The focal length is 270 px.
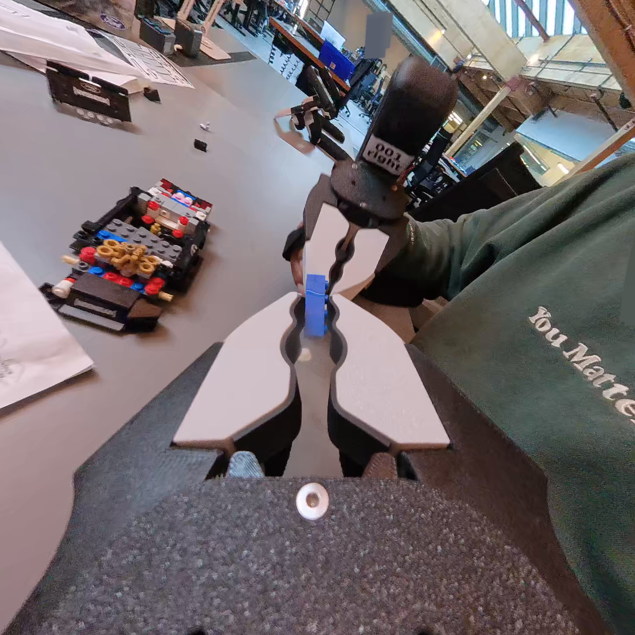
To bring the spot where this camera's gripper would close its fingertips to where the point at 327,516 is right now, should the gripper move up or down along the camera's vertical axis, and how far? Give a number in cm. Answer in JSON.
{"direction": "down", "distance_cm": 4.5}

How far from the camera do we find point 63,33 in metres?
0.303

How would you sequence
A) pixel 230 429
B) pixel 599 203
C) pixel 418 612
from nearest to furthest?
1. pixel 418 612
2. pixel 230 429
3. pixel 599 203

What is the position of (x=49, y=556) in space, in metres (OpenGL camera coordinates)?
(-0.108, -0.096, -0.107)

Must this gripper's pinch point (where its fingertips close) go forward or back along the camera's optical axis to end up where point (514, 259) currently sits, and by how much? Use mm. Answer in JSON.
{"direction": "forward", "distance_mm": 130}

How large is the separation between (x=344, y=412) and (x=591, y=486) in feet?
0.657

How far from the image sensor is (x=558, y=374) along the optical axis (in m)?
0.200

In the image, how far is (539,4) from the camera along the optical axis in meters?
4.376

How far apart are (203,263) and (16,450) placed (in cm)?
17.0

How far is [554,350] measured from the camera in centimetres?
20.9

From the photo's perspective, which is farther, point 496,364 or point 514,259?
point 514,259

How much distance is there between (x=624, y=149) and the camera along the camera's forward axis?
4211 mm

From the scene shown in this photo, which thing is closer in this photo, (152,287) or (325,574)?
(325,574)

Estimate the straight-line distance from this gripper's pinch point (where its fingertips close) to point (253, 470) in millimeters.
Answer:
97

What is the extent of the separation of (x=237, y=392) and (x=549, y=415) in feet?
0.745

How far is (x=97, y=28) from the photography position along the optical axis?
16.10 inches

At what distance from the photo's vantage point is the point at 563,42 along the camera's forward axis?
15.060ft

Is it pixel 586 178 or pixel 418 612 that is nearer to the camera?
pixel 418 612

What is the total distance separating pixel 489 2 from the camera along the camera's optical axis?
15.092ft

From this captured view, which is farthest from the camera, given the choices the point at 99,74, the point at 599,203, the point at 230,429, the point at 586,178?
the point at 99,74

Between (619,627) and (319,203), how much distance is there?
316 mm

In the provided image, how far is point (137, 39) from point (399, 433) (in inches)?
29.75

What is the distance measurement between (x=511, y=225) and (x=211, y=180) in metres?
0.373

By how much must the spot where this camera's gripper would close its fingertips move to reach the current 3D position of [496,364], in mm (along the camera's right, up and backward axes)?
(160, -52, -93)

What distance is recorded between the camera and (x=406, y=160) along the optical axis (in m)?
0.219

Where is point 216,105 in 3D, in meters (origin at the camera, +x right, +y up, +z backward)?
(-0.188, 0.396, -0.496)

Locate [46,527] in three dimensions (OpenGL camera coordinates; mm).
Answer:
(-113, -87, -111)
